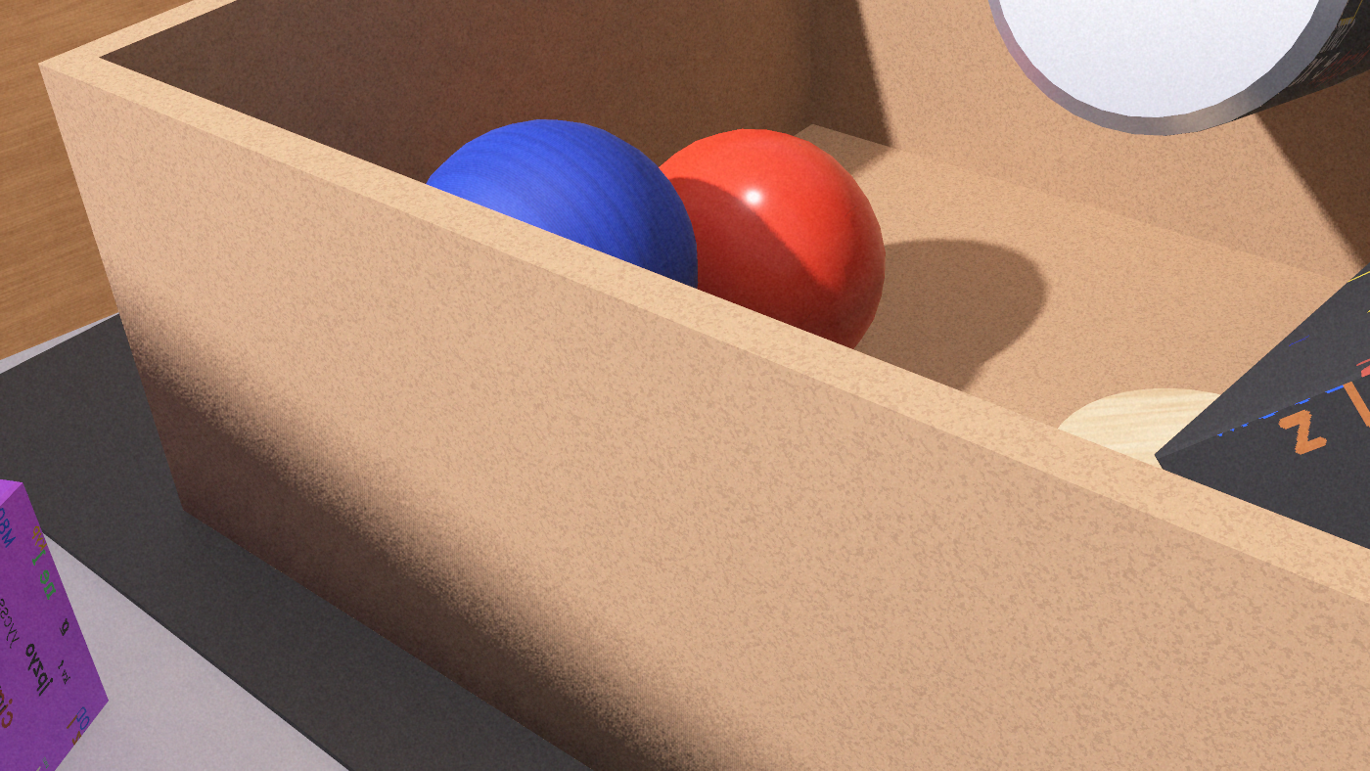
1. How far is the spot at pixel (x=631, y=55) from me, looking through this camera, in cm? Leave out the unit.
46.2
2. Say how far the spot at pixel (x=551, y=161) is from the spot at pixel (x=1219, y=727). I need it in cm. Leave out the unit.
18.6
3. What's the depth to the spot at pixel (x=450, y=339), in cm? Leave out the unit.
28.0
